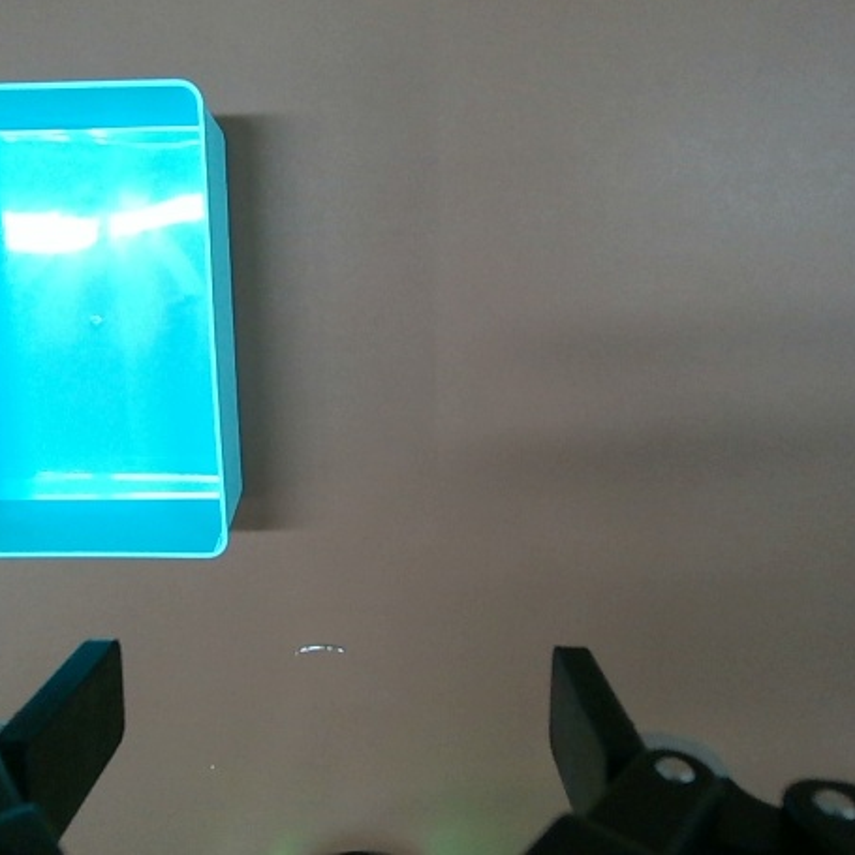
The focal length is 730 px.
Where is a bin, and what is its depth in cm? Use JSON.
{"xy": [218, 329], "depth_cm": 51.8}
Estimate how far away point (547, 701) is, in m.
0.652
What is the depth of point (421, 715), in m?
0.656
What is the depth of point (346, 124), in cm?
55.3
